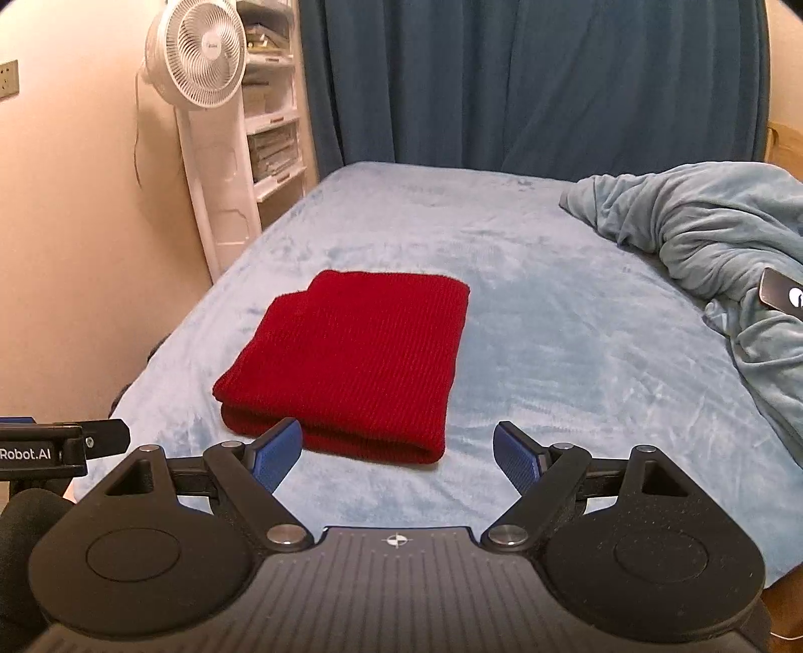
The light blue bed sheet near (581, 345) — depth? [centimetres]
roughly 53.3 centimetres
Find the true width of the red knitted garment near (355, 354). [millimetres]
roughly 248 millimetres
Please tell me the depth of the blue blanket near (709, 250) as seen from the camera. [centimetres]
roughly 55.4 centimetres
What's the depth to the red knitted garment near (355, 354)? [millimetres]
roughly 430 millimetres
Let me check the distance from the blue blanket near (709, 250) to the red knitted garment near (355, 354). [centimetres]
roughly 72.1 centimetres
